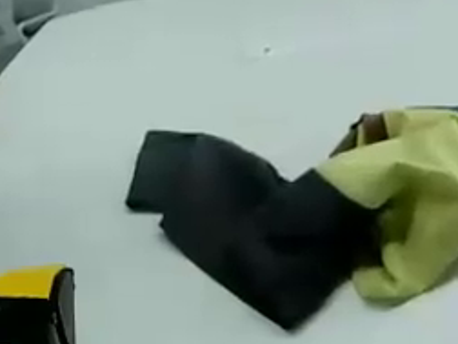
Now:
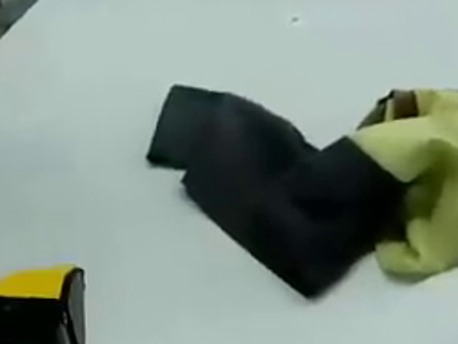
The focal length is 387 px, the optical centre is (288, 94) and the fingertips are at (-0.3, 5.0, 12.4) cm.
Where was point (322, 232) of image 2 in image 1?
[295, 265]
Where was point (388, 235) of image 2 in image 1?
[363, 262]
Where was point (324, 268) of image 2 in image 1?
[301, 300]
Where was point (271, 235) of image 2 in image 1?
[246, 272]
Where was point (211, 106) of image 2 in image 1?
[185, 148]
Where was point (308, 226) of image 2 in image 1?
[277, 262]
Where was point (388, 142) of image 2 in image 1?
[354, 171]
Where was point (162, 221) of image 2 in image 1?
[143, 263]
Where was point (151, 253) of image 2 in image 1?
[134, 295]
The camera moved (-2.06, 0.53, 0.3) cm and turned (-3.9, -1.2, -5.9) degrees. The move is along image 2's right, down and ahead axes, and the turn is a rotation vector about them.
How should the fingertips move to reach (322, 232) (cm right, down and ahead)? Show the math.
Same point in image 1: (295, 265)
Lens distortion: too large to triangulate
Depth by eye ~ 21.0 cm
Right of the camera ~ 2.0 cm
Down from the camera ~ 7.8 cm
Offset = (right, down, depth) - fingertips = (2.0, 7.8, 21.0) - (-0.3, 5.0, 12.4) = (2.3, 2.8, 8.6) cm
Between the fingers? no
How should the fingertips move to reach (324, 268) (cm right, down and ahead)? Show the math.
Same point in image 1: (301, 300)
Lens distortion: too large to triangulate
Depth by eye ~ 19.8 cm
Right of the camera ~ 2.0 cm
Down from the camera ~ 9.6 cm
Offset = (right, down, depth) - fingertips = (2.0, 9.6, 19.8) - (-0.3, 5.0, 12.4) = (2.3, 4.6, 7.4) cm
Between the fingers? no
